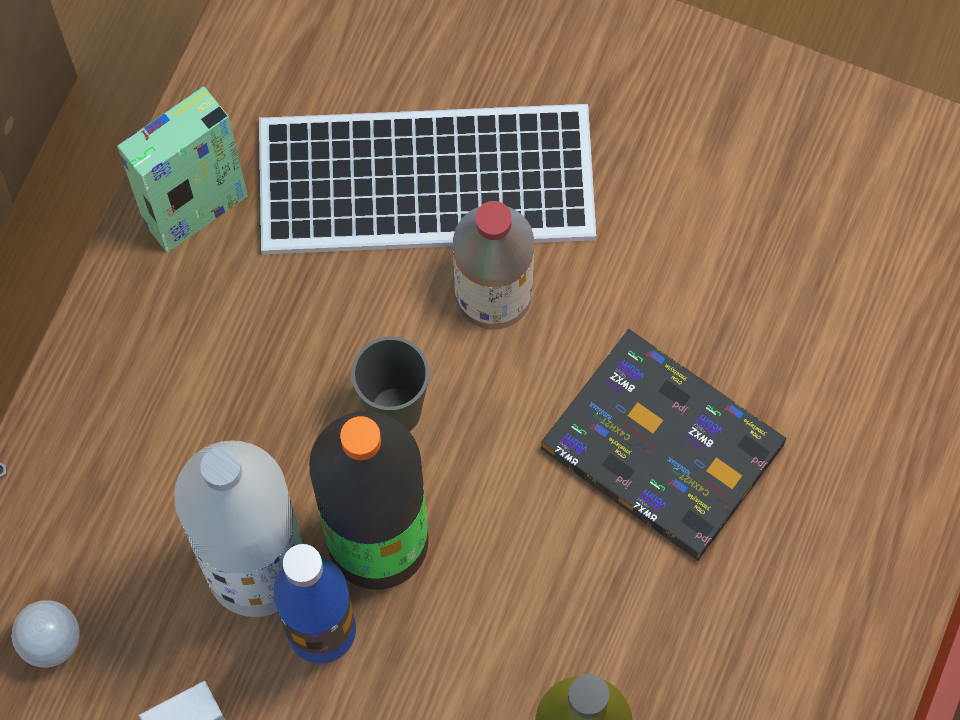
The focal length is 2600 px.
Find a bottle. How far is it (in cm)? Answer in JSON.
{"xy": [493, 265], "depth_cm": 218.7}
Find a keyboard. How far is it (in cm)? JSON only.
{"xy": [422, 176], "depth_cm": 234.6}
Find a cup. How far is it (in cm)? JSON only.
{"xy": [392, 379], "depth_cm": 227.7}
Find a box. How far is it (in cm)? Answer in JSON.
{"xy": [184, 169], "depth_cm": 221.8}
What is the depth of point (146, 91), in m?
3.28
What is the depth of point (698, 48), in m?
2.40
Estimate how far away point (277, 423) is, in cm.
229.0
